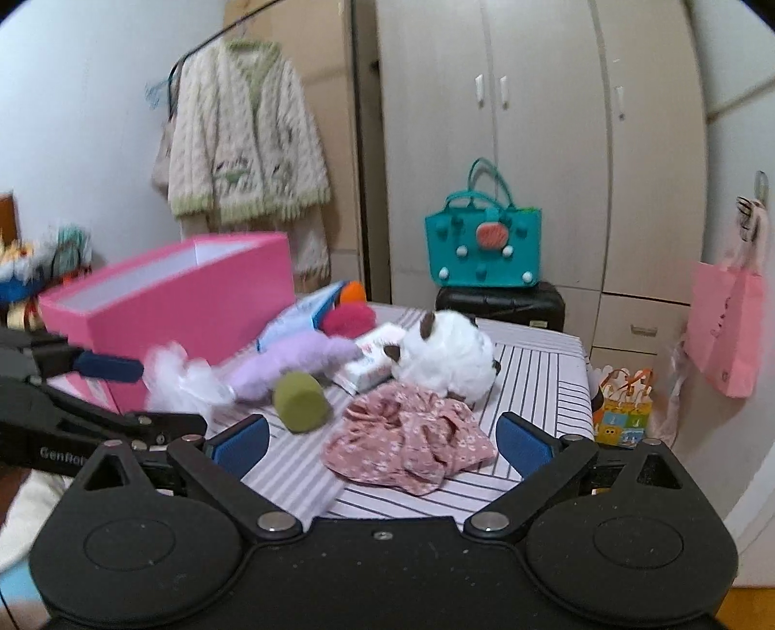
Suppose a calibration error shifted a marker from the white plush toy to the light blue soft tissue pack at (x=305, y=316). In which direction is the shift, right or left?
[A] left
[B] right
[A] left
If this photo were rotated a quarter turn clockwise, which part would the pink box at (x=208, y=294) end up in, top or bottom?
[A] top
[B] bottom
[A] top
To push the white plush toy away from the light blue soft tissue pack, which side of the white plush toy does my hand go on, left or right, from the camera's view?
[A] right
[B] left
[B] left
